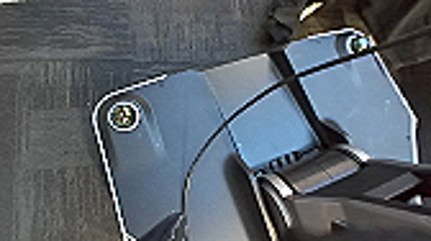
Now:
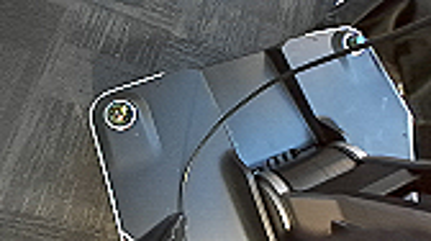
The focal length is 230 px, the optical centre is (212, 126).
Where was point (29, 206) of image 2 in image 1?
out of view
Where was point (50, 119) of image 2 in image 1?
[47, 191]
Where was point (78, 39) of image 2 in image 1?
[42, 102]
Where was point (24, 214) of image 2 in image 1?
out of view
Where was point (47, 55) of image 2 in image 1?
[18, 130]
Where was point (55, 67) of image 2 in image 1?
[31, 140]
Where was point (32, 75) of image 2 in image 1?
[11, 156]
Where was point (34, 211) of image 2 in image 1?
out of view
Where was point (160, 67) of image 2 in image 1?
hidden
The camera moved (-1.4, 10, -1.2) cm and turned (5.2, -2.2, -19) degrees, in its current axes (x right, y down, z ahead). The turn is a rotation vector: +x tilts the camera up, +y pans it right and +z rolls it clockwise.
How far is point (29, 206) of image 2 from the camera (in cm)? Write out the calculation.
In image 1: out of view, so can't triangulate
Depth ≈ 59.4 cm
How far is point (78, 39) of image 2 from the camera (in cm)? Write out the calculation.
In image 1: (42, 102)
Lens distortion: small
With the camera's turn undone = (42, 102) rotated by (-5.2, 2.2, 19) degrees = (70, 73)
Disparity in y = 73 - 39 = 34 px
Pixels from centre = 73 - 126 = -53 px
Depth = (focal length × move down - pixels from centre × move ahead) / disparity = (230 × 10 - (-53) × (-1.2)) / 34 = (2300 - 63.6) / 34 = 2236.4 / 34 = 65.8 cm
